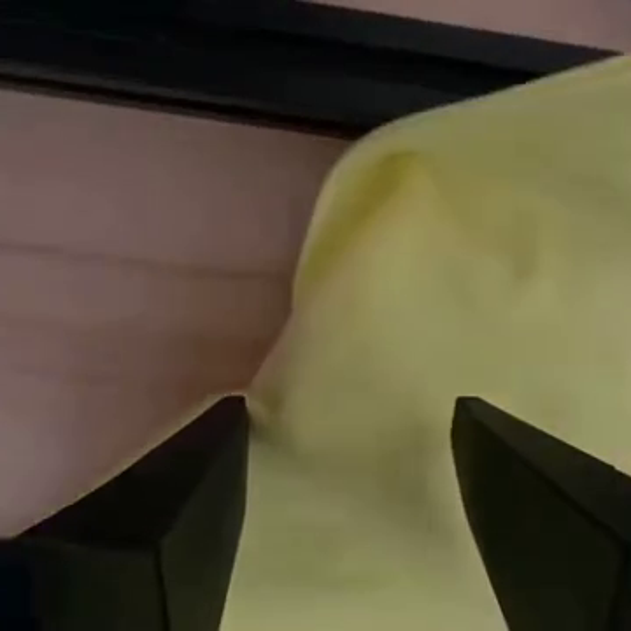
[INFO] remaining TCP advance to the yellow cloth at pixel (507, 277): 1.0 in
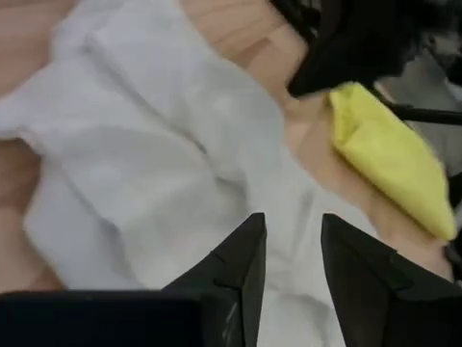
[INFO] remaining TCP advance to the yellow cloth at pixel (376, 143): 14.1 in
